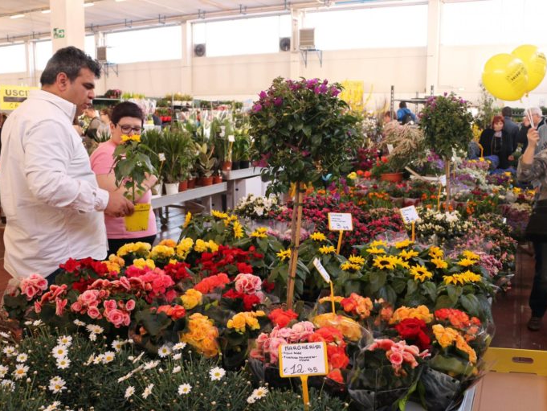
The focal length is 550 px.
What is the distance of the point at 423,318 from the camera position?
5.74 feet

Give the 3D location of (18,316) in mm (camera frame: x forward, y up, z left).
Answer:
(1828, -370, 854)

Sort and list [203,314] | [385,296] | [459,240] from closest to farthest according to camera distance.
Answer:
[203,314], [385,296], [459,240]

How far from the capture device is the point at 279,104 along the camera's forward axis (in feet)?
6.04

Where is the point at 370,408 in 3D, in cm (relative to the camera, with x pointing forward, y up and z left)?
(137, -51, -24)

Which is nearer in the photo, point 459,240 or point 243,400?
point 243,400

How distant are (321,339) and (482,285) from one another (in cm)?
102

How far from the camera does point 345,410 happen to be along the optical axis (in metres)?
1.24

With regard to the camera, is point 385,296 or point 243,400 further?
point 385,296

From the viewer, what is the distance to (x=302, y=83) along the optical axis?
6.12 ft

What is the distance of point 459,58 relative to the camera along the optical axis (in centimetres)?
1427

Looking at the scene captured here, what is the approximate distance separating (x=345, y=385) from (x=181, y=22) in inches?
690

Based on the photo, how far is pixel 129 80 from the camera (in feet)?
62.7

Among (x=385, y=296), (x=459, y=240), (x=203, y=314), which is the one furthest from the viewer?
(x=459, y=240)

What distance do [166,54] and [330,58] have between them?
590 cm

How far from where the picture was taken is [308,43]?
15.3 m

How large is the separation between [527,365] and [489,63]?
137 inches

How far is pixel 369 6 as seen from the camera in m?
15.0

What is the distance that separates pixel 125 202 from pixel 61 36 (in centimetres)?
686

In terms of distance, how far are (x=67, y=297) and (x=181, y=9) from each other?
1567 cm

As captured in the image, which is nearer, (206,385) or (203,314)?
(206,385)

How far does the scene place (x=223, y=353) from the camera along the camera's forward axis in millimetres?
1583

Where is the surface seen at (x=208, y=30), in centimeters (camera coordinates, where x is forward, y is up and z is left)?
(1751, 561, 208)
